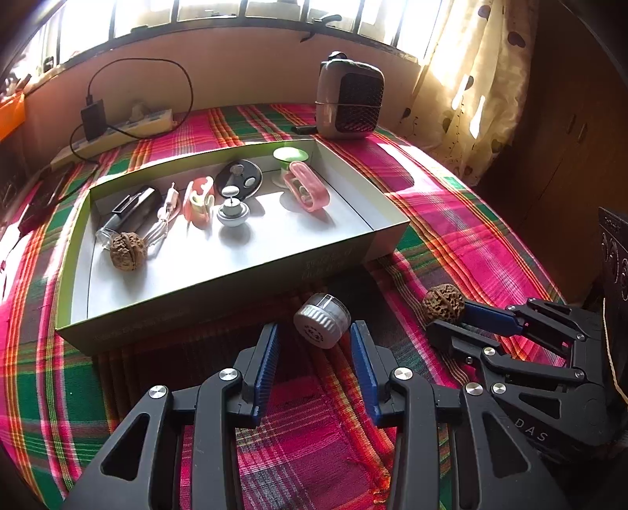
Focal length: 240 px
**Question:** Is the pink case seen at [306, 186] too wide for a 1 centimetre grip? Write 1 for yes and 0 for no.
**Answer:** 1

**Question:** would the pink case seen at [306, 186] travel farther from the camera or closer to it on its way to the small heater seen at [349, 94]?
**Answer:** Farther

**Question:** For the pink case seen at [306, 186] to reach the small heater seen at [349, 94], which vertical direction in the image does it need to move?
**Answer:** Up

